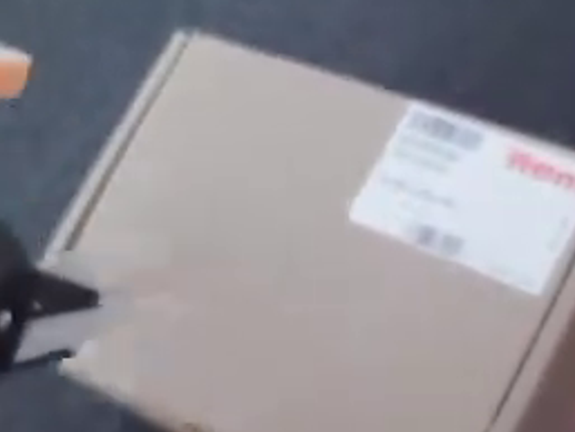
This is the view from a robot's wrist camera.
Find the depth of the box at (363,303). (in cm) 37.2 cm
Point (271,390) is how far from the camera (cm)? 36.9 cm
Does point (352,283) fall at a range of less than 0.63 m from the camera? yes
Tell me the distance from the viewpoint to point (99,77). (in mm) 573 mm
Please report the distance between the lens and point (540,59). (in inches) 19.7 in
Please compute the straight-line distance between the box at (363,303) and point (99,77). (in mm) 249 mm
